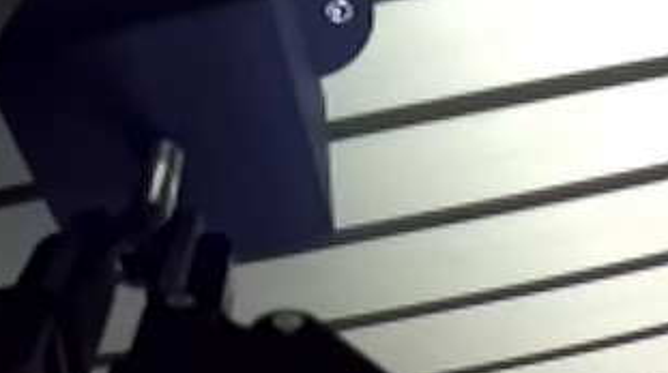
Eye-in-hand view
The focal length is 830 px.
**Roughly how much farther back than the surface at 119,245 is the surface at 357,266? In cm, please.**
16.5 cm

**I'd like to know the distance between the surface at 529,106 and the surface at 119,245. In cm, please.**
17.1 cm

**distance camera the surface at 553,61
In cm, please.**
27.6 cm

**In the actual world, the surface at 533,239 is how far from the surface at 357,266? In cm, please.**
7.2 cm

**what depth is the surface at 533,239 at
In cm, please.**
32.8 cm

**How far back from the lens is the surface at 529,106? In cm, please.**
28.8 cm

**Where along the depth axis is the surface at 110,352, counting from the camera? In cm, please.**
35.4 cm

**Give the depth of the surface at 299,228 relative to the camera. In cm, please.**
22.4 cm

